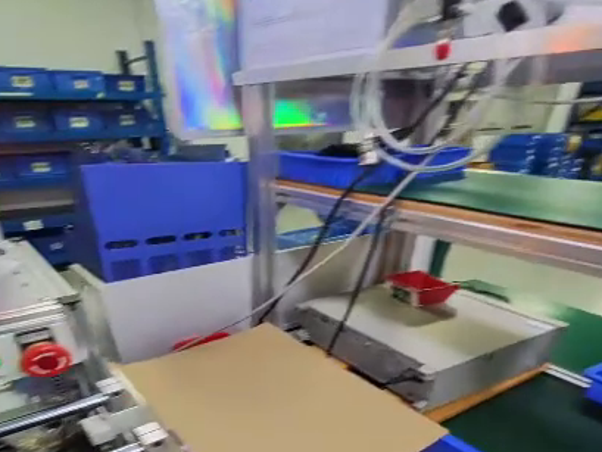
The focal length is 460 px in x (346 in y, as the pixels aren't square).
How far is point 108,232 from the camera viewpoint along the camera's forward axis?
2.722ft

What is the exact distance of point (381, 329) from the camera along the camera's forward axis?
928mm

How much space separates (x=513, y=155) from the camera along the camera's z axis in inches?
260.52

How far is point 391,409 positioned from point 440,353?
22.6 cm

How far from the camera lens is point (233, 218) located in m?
1.007

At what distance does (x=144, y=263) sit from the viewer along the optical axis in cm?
90.0

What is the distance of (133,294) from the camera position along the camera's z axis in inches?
34.73

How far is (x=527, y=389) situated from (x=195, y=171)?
91.9cm

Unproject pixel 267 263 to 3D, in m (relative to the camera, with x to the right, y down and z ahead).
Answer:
(-0.073, 0.106, 0.996)

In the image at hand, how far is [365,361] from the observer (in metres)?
0.919

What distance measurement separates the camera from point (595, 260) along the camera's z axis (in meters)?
0.503

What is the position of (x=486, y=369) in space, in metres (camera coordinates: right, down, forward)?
(0.355, 0.358, 0.851)

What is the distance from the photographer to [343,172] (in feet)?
2.707

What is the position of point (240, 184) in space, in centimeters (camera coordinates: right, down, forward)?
(-12.3, -10.3, 97.9)
